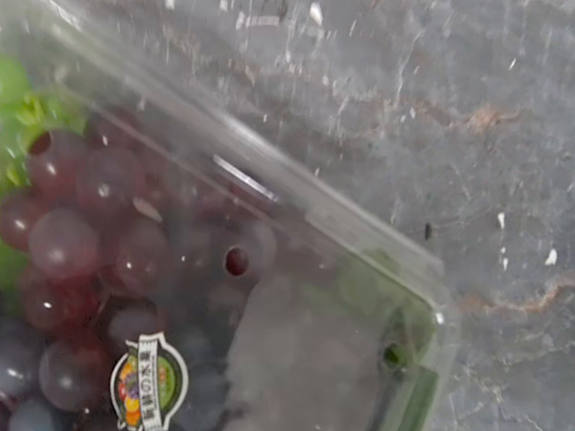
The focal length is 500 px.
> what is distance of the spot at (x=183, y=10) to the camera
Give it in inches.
Depth: 8.8 inches.
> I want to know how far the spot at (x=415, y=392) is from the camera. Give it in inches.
Estimated at 7.3 inches.
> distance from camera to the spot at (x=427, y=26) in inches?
Maybe 11.5 inches.
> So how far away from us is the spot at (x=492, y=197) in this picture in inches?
I'd say 12.7 inches.
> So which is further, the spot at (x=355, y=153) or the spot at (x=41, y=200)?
The spot at (x=355, y=153), I'd say.
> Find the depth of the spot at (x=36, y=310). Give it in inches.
About 5.4 inches.
